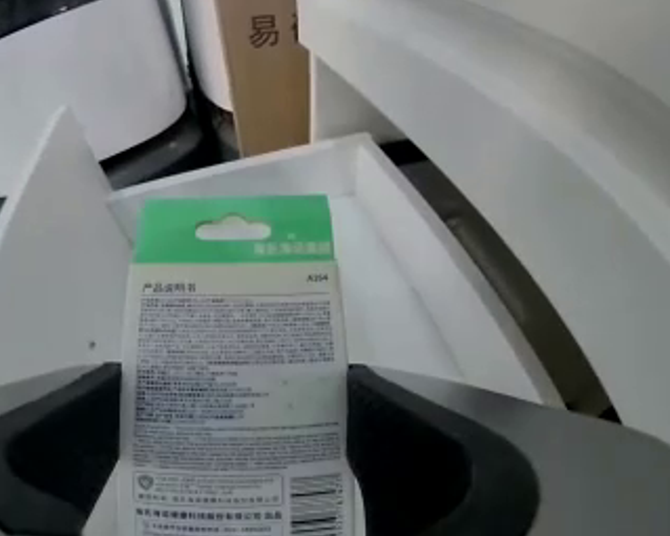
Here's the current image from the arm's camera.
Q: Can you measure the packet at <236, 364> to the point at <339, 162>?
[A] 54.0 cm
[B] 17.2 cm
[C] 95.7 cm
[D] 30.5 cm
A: [D]
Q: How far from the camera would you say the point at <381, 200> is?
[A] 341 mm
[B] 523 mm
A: [A]
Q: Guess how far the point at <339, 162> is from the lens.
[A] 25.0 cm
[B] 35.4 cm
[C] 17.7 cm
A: [B]
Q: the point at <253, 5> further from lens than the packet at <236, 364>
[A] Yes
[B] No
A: [A]
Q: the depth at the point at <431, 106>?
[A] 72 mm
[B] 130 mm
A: [B]
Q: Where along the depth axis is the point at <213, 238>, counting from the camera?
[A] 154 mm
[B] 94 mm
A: [B]
